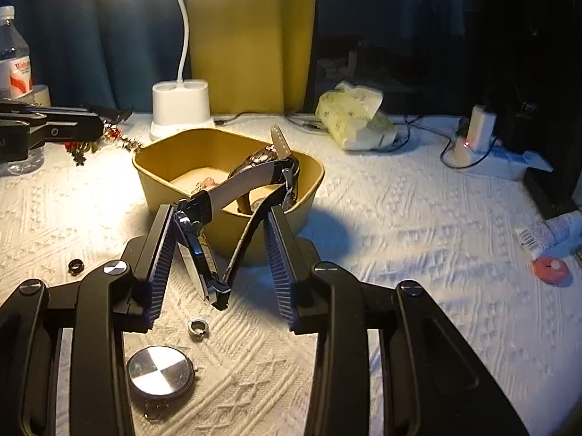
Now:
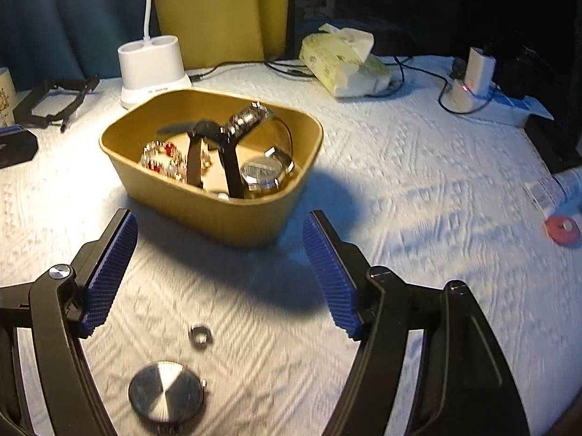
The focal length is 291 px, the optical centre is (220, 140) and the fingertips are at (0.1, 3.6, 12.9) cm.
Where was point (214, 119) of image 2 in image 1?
[233, 156]
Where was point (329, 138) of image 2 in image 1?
[333, 183]
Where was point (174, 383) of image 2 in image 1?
[168, 365]
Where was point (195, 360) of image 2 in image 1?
[191, 349]
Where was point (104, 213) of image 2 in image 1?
[126, 223]
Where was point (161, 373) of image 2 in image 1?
[158, 355]
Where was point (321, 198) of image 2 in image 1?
[319, 230]
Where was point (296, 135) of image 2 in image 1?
[301, 174]
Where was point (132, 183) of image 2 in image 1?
[156, 200]
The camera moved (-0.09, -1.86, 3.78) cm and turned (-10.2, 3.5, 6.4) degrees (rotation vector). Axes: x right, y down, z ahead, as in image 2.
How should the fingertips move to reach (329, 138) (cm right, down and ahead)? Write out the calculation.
In image 1: (333, 183)
Lens distortion: too large to triangulate
Depth by eye: about 28.6 cm
Right of the camera: about 11.3 cm
Down from the camera: about -0.3 cm
Offset = (right, down, depth) - fingertips = (11.3, -0.3, 28.6) - (0.1, 3.6, 12.9) = (11.2, -3.9, 15.7) cm
Between the fingers? no
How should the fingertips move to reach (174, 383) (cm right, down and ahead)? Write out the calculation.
In image 1: (168, 365)
Lens distortion: too large to triangulate
Depth by eye: about 10.7 cm
Right of the camera: about -2.3 cm
Down from the camera: about 12.3 cm
Offset = (right, down, depth) - fingertips = (-2.3, 12.3, 10.7) - (0.1, 3.6, 12.9) = (-2.4, 8.7, -2.2) cm
Between the fingers? no
